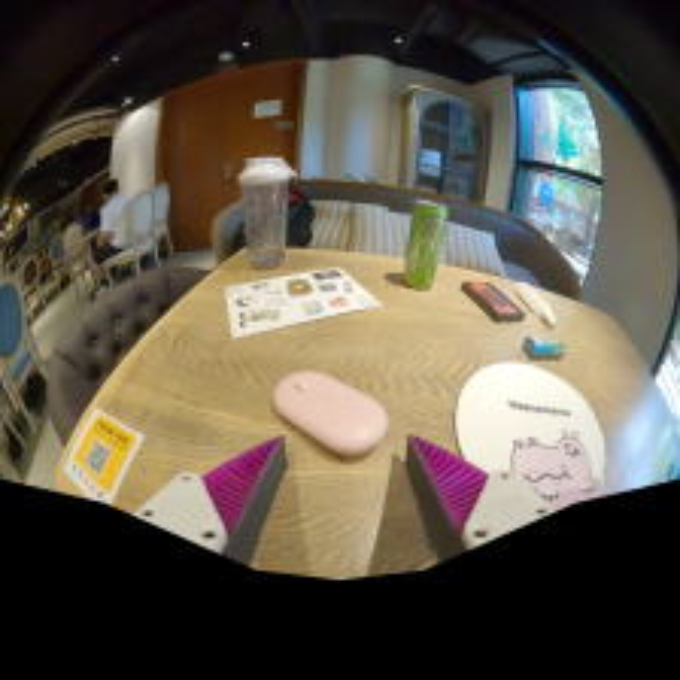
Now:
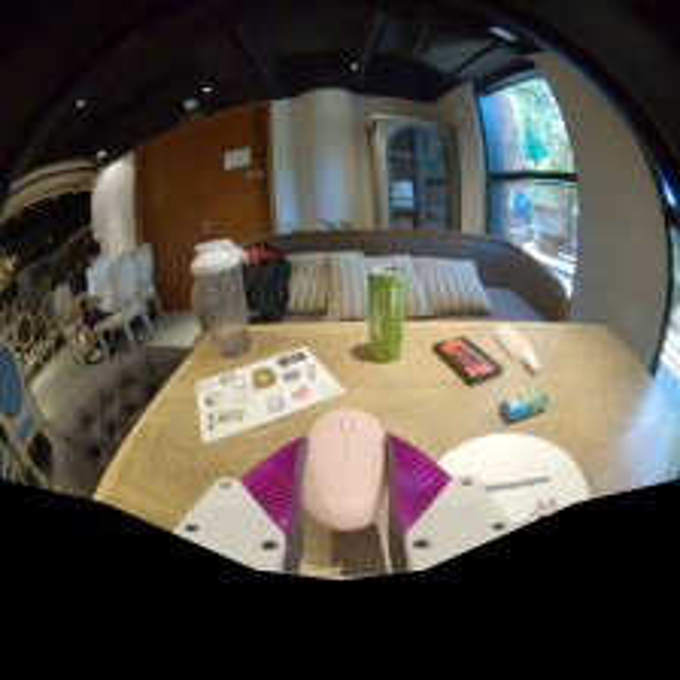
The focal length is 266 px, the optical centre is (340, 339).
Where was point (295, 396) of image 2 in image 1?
[333, 303]
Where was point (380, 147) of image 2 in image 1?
[414, 115]
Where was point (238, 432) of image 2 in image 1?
[273, 329]
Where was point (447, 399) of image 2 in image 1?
[477, 327]
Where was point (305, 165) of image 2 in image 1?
[335, 121]
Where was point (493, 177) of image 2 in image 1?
[522, 163]
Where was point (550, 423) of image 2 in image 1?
[567, 370]
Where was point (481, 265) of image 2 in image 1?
[500, 240]
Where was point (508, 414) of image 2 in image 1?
[532, 349]
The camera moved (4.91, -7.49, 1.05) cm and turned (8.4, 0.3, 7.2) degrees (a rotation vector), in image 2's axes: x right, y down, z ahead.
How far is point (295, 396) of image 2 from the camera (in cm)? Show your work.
Match in image 1: (333, 303)
Lens distortion: small
Without the rotation = (333, 303) rotated by (-8.4, -0.3, -7.2) degrees = (330, 343)
Disparity in y = 343 - 396 = -53 px
Pixels from centre = 343 - 339 = 4 px
Depth = (focal length · move down - pixels from centre · move ahead) / disparity = (266 · (-7.49) - 4 · 1.05) / (-53) = (-1992.34 - 4.2) / (-53) = -1996.54 / (-53) = 37.7 cm
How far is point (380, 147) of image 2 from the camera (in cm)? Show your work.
Match in image 1: (414, 115)
Lens distortion: too large to triangulate
Depth ≈ 199.8 cm
